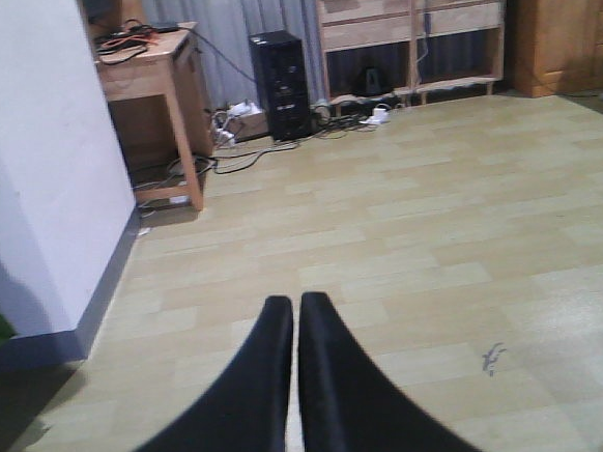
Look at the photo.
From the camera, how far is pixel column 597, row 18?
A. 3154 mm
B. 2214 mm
A. 3154 mm
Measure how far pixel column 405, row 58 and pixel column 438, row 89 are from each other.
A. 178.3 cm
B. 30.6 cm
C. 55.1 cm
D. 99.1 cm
B. 30.6 cm
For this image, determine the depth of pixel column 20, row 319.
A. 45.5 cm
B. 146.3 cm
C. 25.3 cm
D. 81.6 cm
B. 146.3 cm
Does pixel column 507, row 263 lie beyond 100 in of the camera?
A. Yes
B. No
B. No
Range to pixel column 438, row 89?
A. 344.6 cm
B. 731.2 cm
A. 344.6 cm
